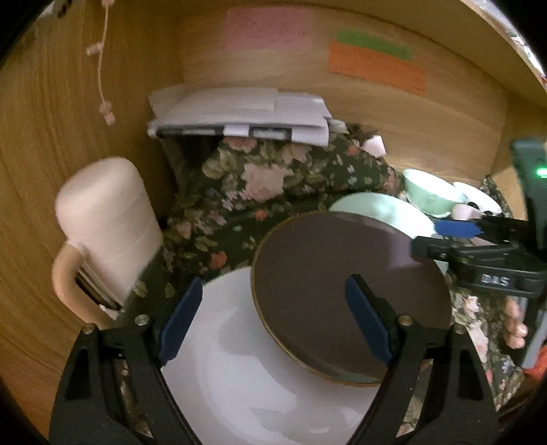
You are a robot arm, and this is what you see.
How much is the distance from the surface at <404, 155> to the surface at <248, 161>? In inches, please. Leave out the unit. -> 13.6
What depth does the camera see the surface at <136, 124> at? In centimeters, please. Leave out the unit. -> 19.5
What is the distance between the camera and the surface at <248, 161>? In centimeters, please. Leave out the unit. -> 23.8
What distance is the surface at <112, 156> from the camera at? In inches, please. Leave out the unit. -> 6.4
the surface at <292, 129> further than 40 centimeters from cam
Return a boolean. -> false
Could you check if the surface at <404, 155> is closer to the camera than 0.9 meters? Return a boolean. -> true
